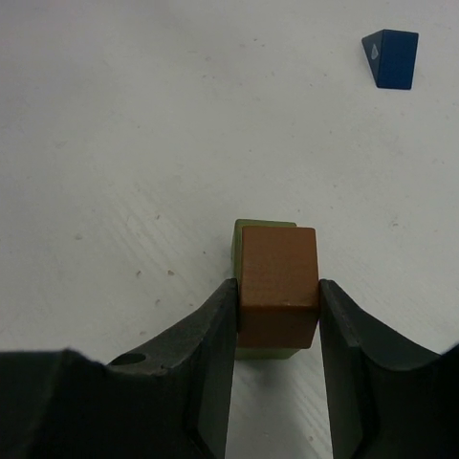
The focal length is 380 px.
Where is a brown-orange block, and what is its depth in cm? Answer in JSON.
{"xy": [279, 272], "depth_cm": 13.9}
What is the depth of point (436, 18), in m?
0.352
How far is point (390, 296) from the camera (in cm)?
20.4
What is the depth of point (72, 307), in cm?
17.2
